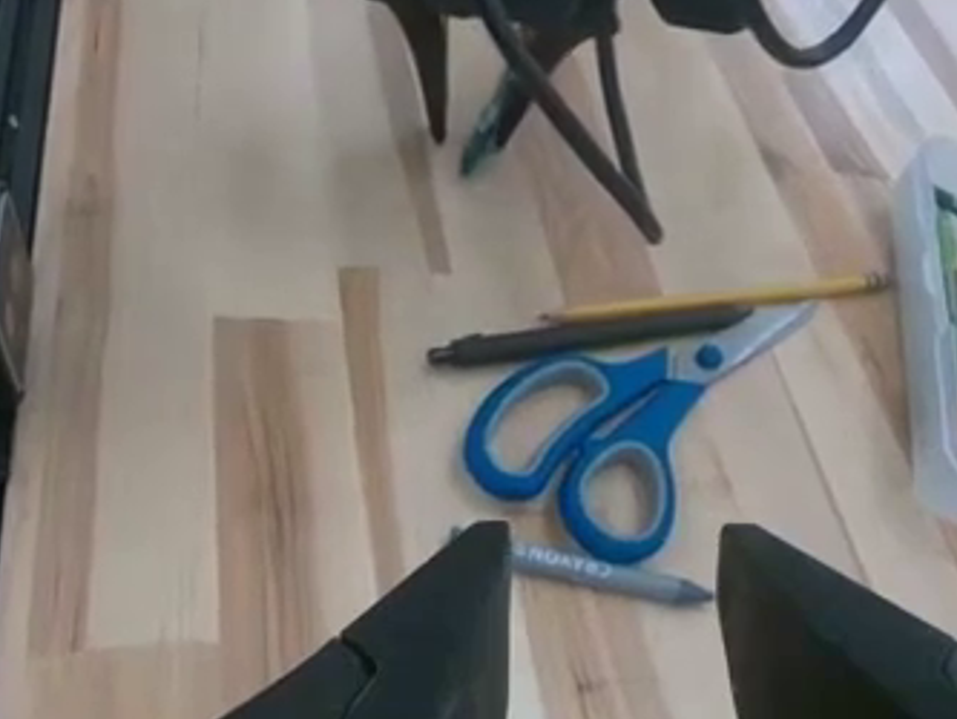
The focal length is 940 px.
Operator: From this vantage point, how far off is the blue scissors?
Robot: 33.4 cm
